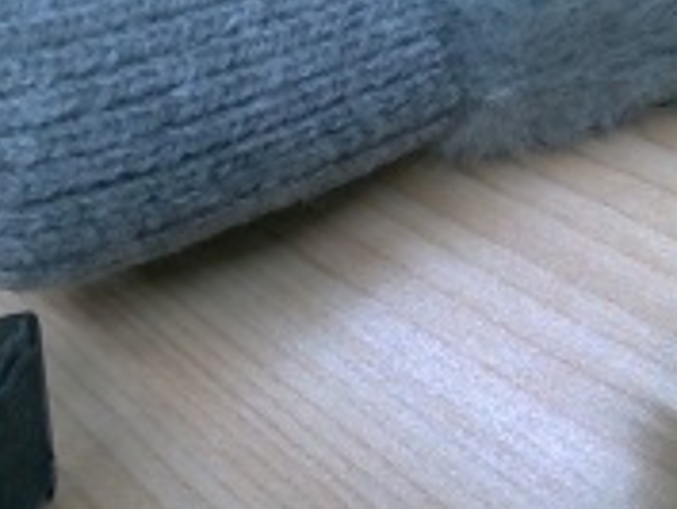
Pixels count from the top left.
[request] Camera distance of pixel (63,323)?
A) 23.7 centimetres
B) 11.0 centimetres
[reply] B
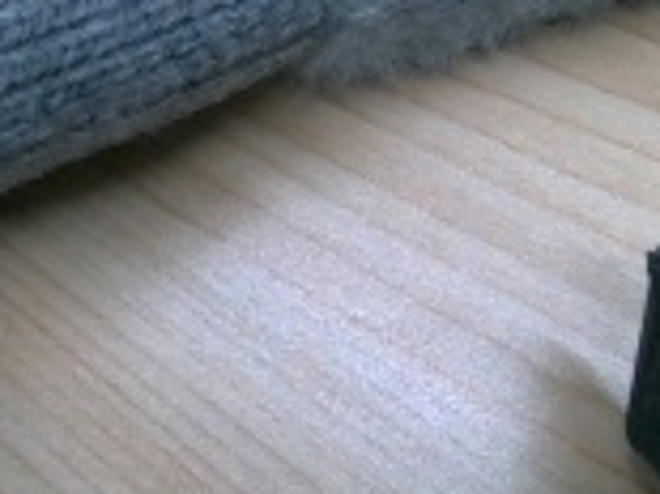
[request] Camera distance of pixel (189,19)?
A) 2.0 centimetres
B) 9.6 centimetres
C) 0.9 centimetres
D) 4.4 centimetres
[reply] B
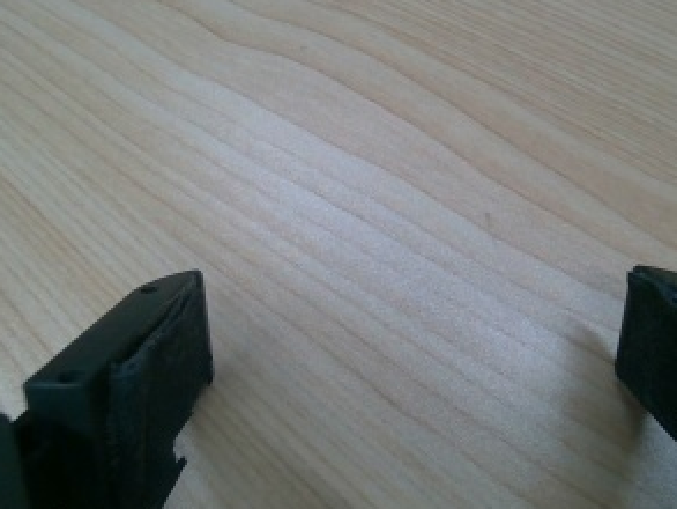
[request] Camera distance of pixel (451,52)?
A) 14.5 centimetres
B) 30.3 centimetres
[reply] A
